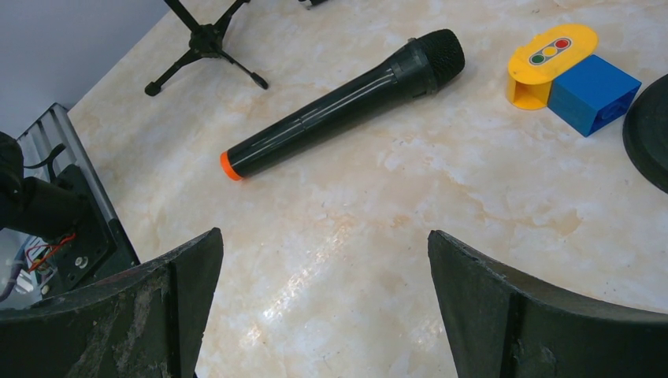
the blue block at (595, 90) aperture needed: 5.1 centimetres
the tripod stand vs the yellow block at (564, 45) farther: the tripod stand
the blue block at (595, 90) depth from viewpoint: 22.5 centimetres
